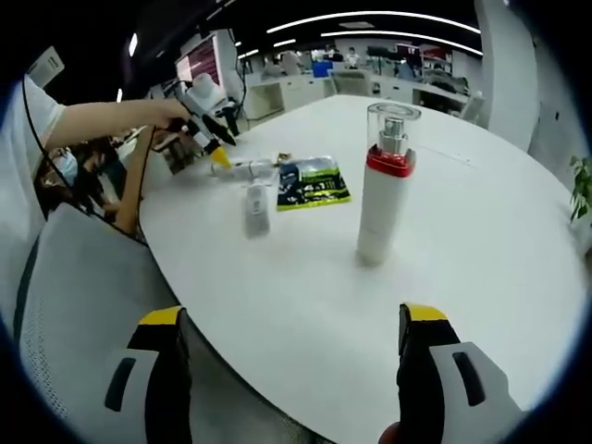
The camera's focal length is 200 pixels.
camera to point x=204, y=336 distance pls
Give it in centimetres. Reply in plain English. About 18.3 cm.
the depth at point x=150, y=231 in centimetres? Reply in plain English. Close to 34.0 cm.
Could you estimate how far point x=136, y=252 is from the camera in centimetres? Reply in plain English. It's roughly 27.5 cm from the lens.
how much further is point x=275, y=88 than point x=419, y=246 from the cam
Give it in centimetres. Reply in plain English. Looks like 282.3 cm.
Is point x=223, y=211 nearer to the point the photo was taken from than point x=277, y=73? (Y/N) Y.
